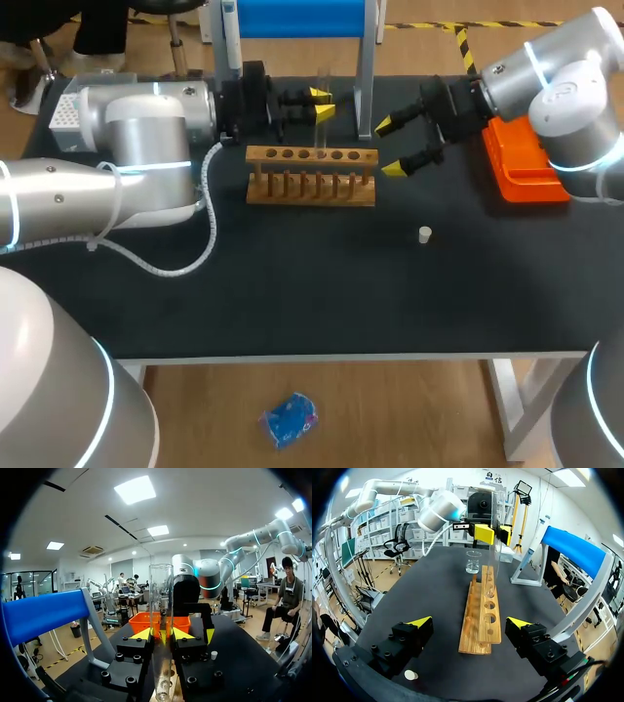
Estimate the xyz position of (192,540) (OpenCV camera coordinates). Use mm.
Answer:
(1228, -1966, 3585)

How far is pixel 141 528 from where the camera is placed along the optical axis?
2.606m

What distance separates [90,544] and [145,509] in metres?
2.377

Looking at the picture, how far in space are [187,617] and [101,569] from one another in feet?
19.904

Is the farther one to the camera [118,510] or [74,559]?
[74,559]

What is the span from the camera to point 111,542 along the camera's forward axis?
10.173ft

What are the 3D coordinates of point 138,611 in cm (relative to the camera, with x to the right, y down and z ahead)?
(-81.8, 79.2, 370.8)

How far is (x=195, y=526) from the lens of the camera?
262.0cm

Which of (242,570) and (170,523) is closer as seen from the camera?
(170,523)

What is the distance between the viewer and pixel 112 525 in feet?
6.861

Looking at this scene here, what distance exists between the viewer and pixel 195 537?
3342 millimetres

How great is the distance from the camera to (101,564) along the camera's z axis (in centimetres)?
522.5

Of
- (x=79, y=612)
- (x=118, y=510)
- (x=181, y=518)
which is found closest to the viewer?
(x=79, y=612)

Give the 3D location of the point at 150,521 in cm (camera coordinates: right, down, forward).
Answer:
(-29.0, -180.2, 229.3)

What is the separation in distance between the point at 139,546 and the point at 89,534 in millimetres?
2087

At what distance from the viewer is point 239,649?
0.252 metres

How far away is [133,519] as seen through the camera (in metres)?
2.070

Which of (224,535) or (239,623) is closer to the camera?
(239,623)

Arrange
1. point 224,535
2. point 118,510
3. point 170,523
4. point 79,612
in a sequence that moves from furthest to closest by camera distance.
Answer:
1. point 224,535
2. point 170,523
3. point 118,510
4. point 79,612

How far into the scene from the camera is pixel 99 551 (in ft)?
11.882

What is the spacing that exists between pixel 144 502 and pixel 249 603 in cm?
425.7

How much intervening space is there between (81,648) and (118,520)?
2895mm

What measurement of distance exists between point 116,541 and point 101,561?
2.253m
